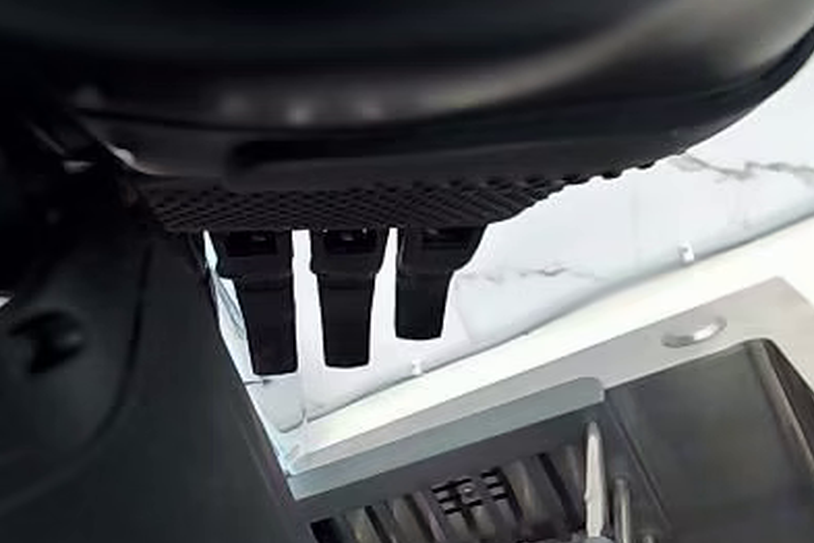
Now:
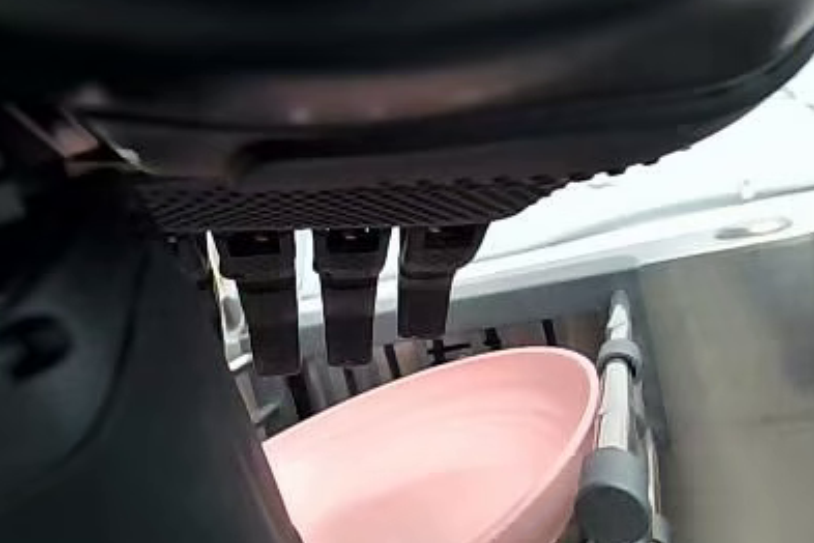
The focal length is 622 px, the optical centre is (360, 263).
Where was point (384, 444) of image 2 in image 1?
out of view
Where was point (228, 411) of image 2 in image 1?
on the gripper
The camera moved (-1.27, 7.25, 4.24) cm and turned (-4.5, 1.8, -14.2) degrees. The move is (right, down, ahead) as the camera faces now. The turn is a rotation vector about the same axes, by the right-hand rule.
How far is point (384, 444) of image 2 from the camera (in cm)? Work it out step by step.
Match in image 1: out of view, so can't triangulate
Depth ≈ 29.1 cm
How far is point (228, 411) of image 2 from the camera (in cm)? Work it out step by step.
Match in image 1: it moves with the camera, so can't triangulate
Depth ≈ 7.1 cm
